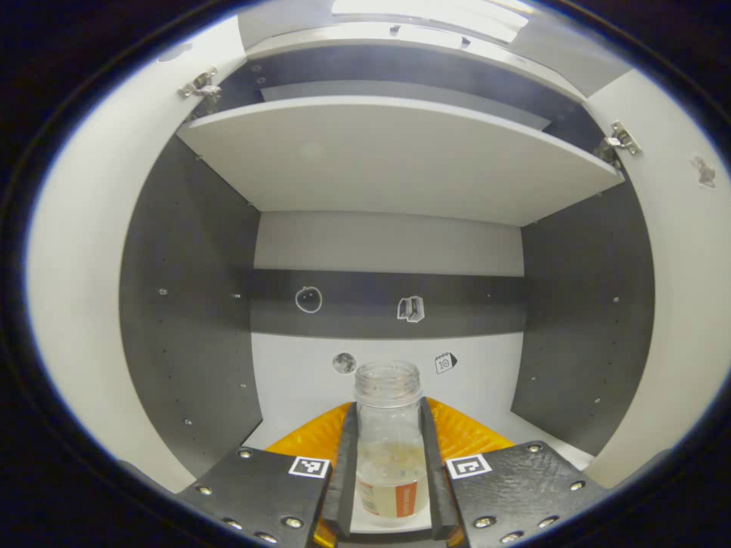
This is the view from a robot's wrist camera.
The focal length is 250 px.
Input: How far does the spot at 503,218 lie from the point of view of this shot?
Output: approx. 38.4 centimeters
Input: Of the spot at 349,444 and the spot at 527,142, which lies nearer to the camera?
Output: the spot at 349,444
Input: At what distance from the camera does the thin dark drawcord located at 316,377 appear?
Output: not found
